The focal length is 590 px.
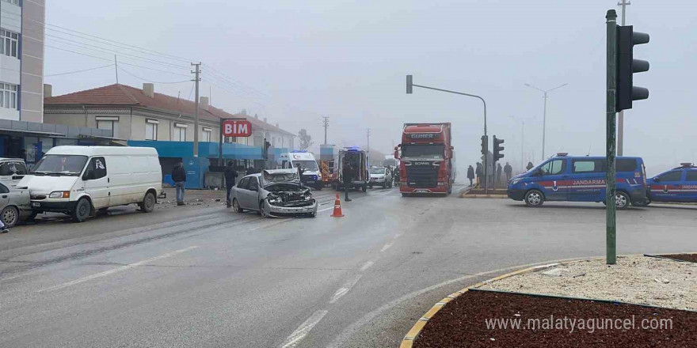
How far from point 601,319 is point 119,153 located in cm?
1688

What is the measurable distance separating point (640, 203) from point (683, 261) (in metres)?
16.9

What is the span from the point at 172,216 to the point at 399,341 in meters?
15.2

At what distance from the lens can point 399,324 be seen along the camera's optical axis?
243 inches

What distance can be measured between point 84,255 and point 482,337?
8.23m

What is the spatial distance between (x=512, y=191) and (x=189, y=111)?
135 ft

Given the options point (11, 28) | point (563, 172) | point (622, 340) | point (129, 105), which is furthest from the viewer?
point (129, 105)

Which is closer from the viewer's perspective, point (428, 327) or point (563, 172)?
point (428, 327)

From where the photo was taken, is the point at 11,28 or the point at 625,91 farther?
the point at 11,28

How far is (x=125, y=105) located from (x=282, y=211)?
32.5 meters

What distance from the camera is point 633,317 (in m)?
5.89

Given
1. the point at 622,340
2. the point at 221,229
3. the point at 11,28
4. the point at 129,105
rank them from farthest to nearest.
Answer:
the point at 129,105 > the point at 11,28 > the point at 221,229 > the point at 622,340

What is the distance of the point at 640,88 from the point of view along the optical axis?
353 inches

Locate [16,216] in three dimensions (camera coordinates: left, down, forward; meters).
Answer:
(8.98, 1.15, 15.91)

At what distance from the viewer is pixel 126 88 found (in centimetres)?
5350

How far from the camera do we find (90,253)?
11070mm

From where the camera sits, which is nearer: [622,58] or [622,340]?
[622,340]

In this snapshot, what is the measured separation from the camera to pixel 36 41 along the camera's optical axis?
3734cm

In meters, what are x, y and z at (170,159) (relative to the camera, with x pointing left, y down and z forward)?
(12.17, -1.00, 40.28)

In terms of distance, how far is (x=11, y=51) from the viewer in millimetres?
35688

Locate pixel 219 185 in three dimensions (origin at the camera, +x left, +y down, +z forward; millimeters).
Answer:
(7964, 706, 36188)

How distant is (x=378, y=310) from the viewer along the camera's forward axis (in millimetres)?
6820

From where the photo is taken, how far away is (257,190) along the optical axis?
1952cm
